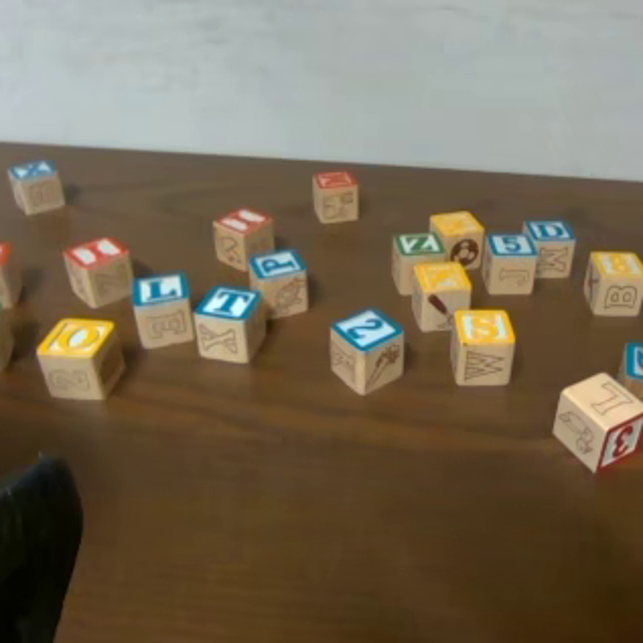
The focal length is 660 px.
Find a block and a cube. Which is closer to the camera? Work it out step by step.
Block: at (599, 426), depth ~ 29.3 cm
Cube: at (80, 351), depth ~ 32.5 cm
Depths: 29.3 < 32.5
Answer: block
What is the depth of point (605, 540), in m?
0.276
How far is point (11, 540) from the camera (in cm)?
7.6
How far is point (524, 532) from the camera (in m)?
0.279
